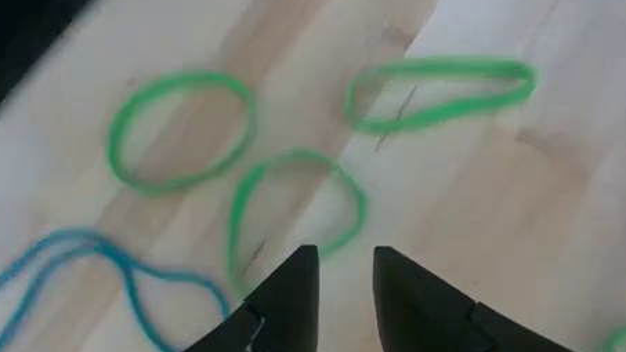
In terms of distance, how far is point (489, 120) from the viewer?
18.4cm

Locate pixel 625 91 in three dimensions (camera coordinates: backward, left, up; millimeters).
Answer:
(-186, -129, 35)

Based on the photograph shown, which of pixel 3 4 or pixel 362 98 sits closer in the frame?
pixel 362 98

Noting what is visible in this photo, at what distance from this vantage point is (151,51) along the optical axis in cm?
20.4

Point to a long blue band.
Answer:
(39,286)

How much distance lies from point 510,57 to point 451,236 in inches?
3.30

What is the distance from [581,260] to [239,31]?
168mm

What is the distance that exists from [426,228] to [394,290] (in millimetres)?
91

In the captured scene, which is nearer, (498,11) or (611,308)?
(611,308)

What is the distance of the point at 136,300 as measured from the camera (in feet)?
0.551

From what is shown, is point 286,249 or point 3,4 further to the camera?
point 3,4

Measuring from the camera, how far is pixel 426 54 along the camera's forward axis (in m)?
0.196

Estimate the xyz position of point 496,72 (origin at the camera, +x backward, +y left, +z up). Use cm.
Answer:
(-19.2, -7.8, 4.4)

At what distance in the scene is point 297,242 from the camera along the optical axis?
6.78 inches

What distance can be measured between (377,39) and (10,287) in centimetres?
18.1

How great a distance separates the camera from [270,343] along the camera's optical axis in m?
0.061

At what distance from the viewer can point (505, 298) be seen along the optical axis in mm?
161

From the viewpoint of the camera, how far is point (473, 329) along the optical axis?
6.5 centimetres
